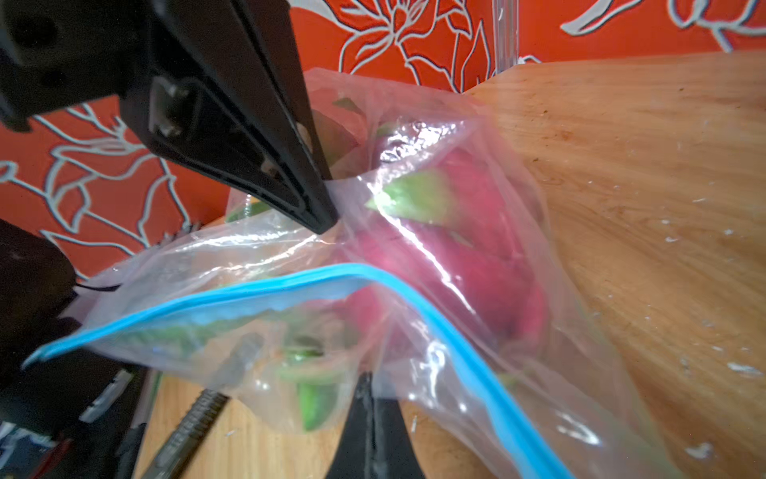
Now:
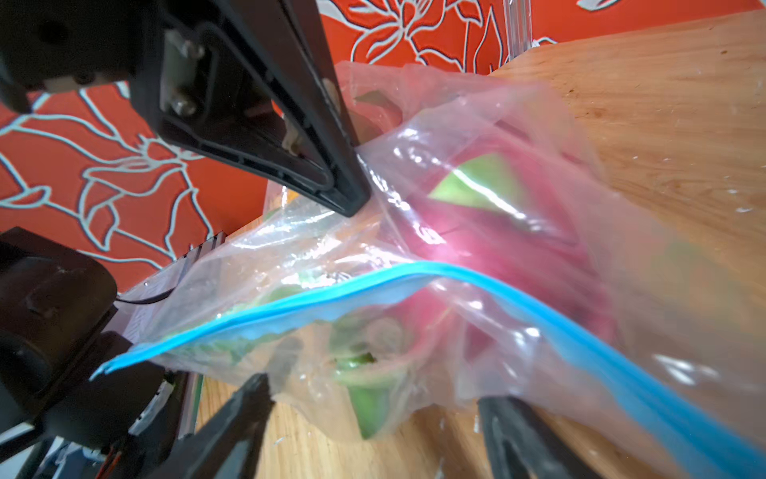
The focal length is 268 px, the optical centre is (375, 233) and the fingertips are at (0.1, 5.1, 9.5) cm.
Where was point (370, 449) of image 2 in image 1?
[315, 444]
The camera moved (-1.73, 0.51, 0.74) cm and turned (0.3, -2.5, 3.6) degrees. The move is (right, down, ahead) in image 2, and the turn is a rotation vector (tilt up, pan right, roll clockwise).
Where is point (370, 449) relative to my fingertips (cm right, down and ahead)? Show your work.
Same point in image 1: (315, 444)
Lens distortion: small
Corrected for the turn = (315, 444) rotated by (-0.3, 2.5, -3.6) degrees = (340, 448)
Shift in x = 340 - 370 = -30 px
Pixels from centre = 340 - 375 = -35 px
Depth = (focal length * move right - pixels from centre * move ahead) / shift = (268 * (-1.73) - (-35) * 0.74) / (-30) = (-463.64 - (-25.9)) / (-30) = -437.74 / (-30) = 14.6 cm
Right of the camera: about -0.2 cm
Down from the camera: about 11.0 cm
From the fingertips = (right, down, depth) - fingertips = (-0.2, 11.0, 14.6) - (0.1, 5.1, 9.5) = (-0.3, 5.9, 5.1) cm
If I closed now, would that point be between the fingertips? no
